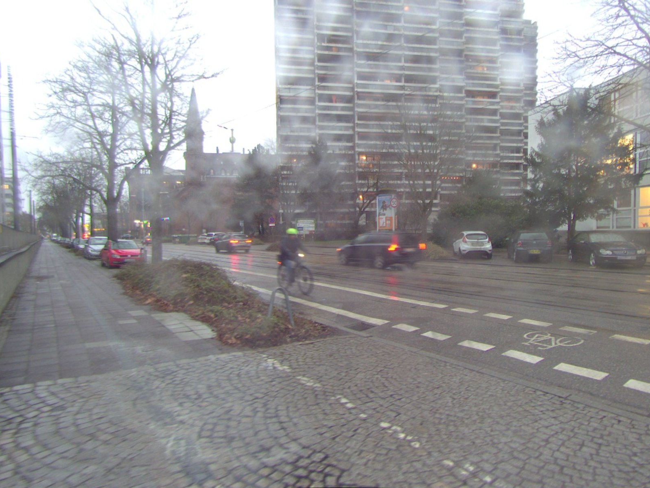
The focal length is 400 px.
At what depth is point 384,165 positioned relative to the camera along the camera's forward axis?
2416cm

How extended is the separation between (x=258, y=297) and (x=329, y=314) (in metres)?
2.65

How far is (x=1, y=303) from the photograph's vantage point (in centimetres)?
826

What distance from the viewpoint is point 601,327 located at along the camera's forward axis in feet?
19.8

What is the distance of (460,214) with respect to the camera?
94.6 feet

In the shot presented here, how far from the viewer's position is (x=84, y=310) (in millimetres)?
8313

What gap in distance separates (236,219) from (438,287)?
58299 millimetres

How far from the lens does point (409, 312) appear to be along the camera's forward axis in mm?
7791

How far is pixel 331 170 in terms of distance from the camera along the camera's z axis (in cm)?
5478

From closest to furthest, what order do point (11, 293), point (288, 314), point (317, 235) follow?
1. point (288, 314)
2. point (11, 293)
3. point (317, 235)

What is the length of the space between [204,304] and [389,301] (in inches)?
159

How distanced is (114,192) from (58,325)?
2112cm

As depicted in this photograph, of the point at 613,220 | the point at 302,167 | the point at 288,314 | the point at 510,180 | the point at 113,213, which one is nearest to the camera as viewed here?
the point at 288,314

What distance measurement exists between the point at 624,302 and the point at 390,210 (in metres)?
17.2

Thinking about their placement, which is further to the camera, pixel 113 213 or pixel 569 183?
pixel 113 213

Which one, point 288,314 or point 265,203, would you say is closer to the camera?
point 288,314

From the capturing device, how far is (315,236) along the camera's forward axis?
170 ft

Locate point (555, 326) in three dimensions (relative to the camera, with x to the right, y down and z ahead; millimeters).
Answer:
(3705, 1273, 6227)

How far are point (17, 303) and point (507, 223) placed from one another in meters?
25.0

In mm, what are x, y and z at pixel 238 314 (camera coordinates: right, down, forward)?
(-1664, 1311, 7840)

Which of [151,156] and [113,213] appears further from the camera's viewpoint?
[113,213]

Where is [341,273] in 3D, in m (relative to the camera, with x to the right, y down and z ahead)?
(0.58, 1.02, 14.06)

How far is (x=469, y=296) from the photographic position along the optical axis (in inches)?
351
